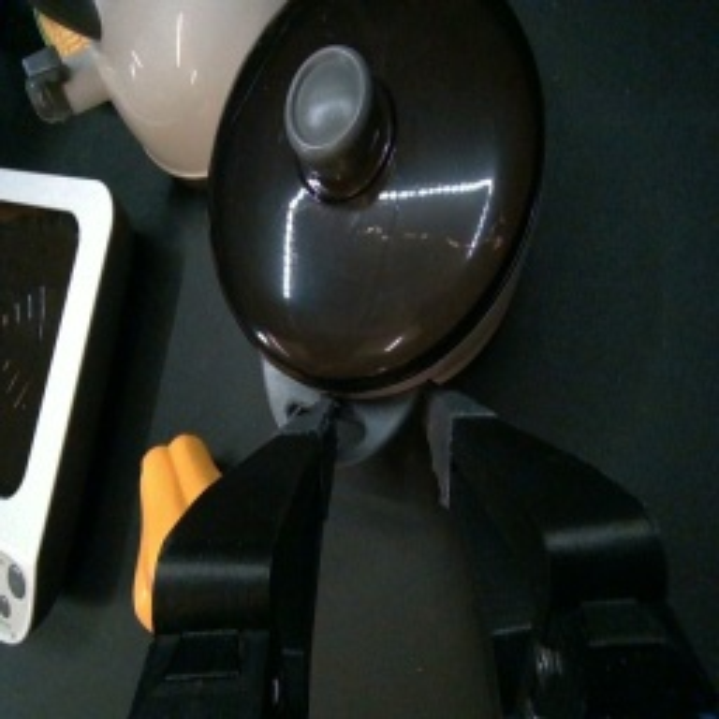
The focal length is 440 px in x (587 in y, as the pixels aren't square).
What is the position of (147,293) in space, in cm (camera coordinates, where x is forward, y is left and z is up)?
(24.7, 11.9, 2.8)

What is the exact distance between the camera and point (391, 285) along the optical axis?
0.396ft

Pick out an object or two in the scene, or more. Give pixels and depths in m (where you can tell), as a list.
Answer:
- pot handle (374, 425)
- white kettle (169, 88): 0.203 m
- white scale (43, 341): 0.221 m

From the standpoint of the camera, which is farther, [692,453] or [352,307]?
[692,453]

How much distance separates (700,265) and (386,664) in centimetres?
16.4

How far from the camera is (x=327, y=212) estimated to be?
0.125 meters

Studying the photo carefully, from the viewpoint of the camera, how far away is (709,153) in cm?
16.2

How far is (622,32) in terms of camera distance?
7.04 inches

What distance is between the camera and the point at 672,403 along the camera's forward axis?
0.155 meters

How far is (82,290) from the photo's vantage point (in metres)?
0.216

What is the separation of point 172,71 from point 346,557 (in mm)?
181

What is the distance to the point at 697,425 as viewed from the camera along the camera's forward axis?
0.497 ft

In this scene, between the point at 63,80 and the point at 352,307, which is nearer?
the point at 352,307

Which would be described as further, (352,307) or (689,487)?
(689,487)

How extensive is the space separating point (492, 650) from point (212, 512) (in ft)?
0.221

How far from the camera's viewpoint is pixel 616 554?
0.233 feet

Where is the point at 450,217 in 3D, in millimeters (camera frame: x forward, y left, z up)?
(118, -25, 29)

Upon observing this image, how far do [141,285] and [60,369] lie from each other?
0.180 ft
